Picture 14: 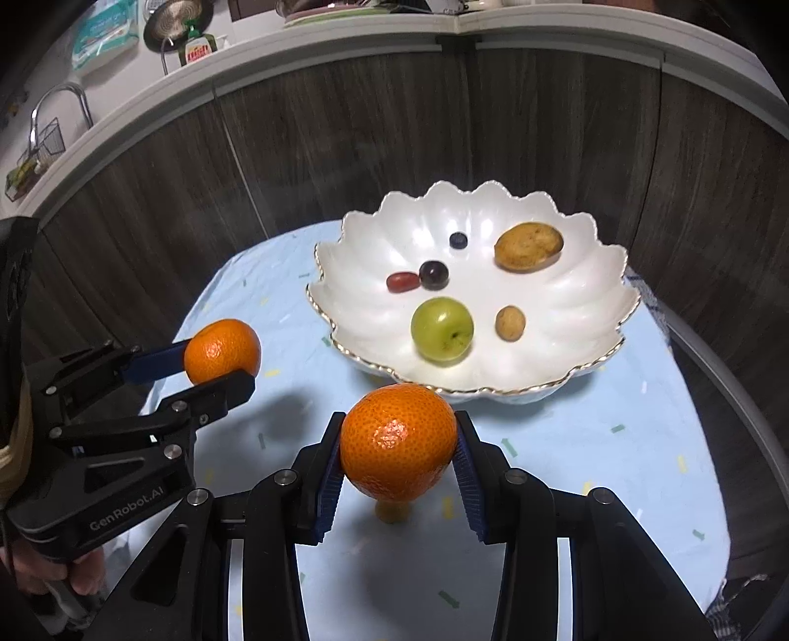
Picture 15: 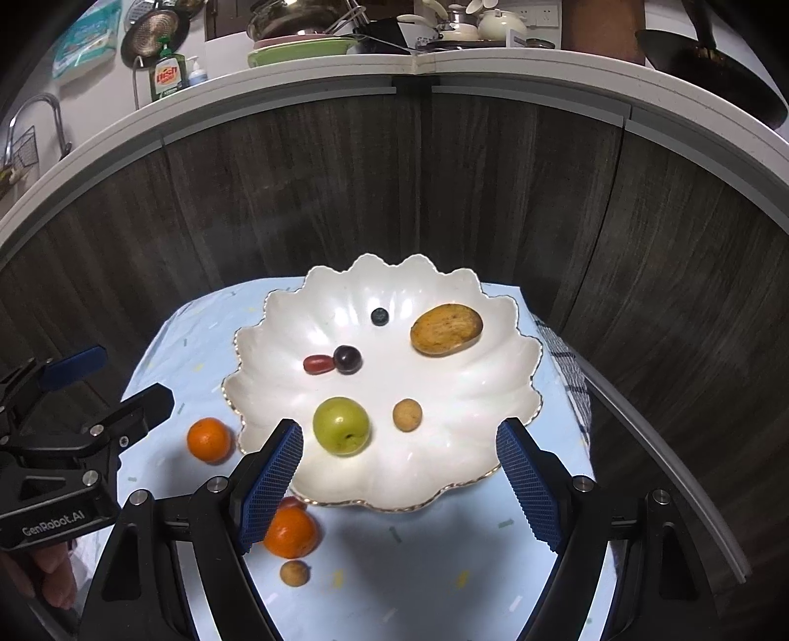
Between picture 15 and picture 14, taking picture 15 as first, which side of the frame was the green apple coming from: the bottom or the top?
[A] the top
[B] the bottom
B
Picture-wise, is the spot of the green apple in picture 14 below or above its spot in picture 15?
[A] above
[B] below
A
